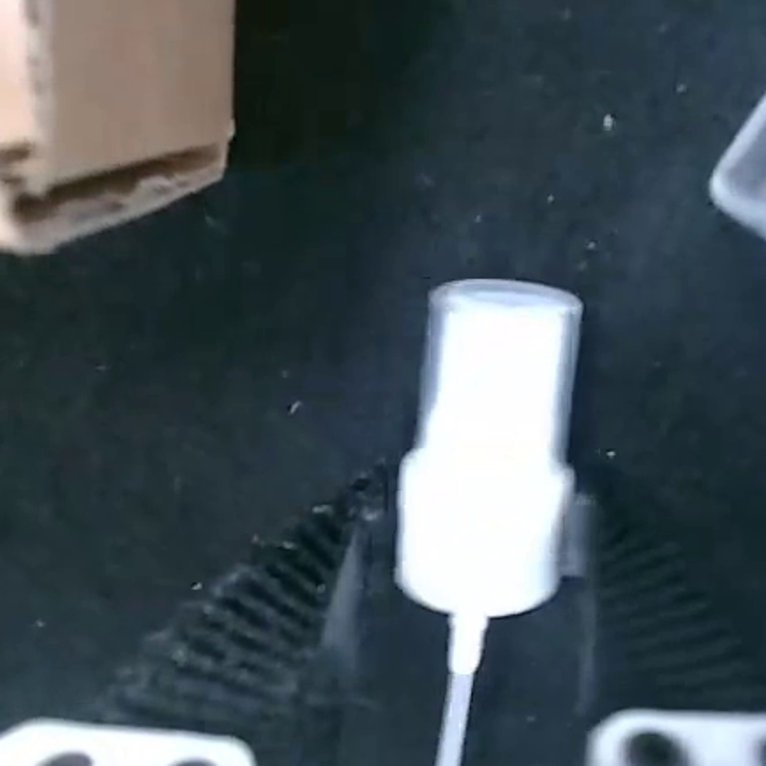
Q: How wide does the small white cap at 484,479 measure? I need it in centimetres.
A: 2.1 centimetres
